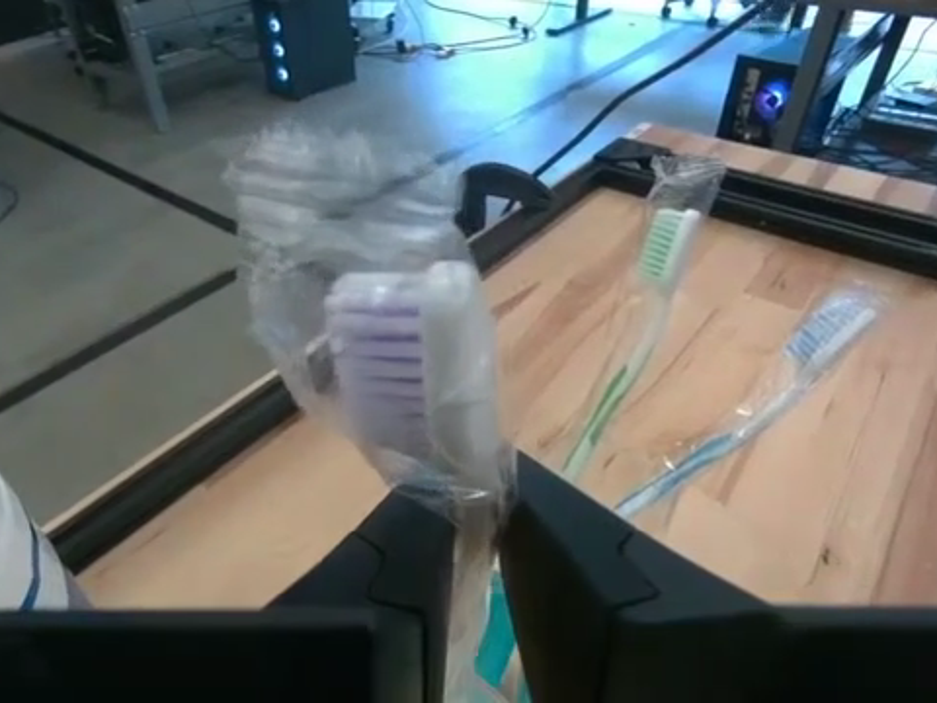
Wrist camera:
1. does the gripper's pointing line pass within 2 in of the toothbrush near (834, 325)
no
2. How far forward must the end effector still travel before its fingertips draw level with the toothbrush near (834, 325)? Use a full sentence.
The forward distance from the fingertips along the gripper's axis to the toothbrush near (834, 325) is 0.119 m.
